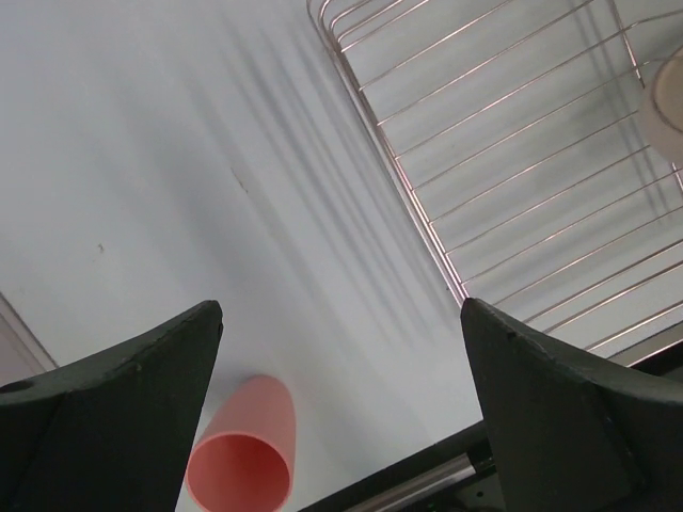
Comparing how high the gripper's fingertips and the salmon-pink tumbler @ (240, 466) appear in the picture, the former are higher.
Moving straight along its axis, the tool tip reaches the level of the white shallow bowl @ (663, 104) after 0.176 meters.
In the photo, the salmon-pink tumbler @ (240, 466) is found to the left of the gripper.
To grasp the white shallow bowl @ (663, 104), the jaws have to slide right.
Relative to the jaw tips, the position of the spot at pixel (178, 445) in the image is lower.
